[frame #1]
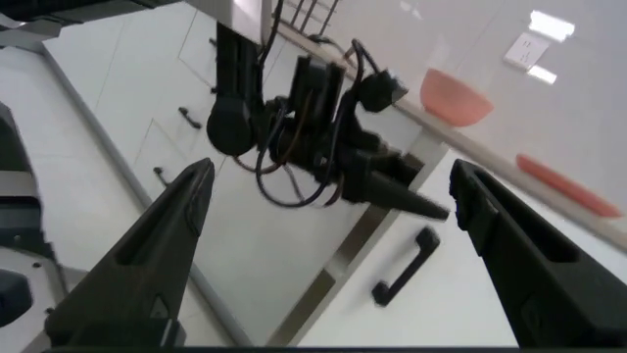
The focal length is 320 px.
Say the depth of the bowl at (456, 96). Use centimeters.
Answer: 57.4 cm
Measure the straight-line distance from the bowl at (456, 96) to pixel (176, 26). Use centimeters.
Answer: 91.8 cm
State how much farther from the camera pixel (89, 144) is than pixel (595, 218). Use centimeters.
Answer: 85.8 cm
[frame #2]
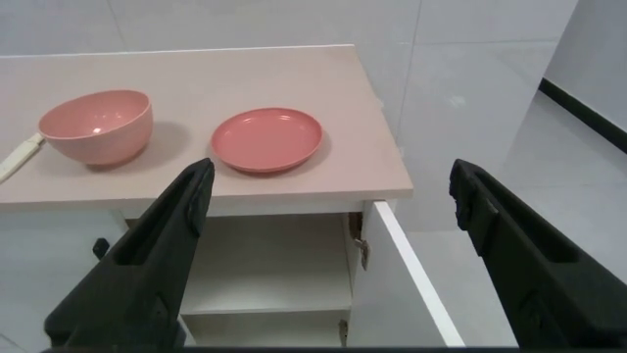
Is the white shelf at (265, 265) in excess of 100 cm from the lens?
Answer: no
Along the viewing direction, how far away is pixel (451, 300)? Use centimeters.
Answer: 107.3 cm
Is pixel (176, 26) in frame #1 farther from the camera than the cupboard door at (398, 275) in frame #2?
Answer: yes
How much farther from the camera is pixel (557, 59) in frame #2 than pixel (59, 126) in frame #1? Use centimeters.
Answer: 52.6 cm
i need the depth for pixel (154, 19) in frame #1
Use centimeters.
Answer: 112.4 cm
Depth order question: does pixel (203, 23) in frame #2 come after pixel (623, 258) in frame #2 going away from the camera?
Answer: no
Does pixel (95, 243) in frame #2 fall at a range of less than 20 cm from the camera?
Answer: no
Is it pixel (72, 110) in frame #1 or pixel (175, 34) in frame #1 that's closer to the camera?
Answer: pixel (175, 34) in frame #1
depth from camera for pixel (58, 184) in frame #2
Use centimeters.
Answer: 44.0 cm
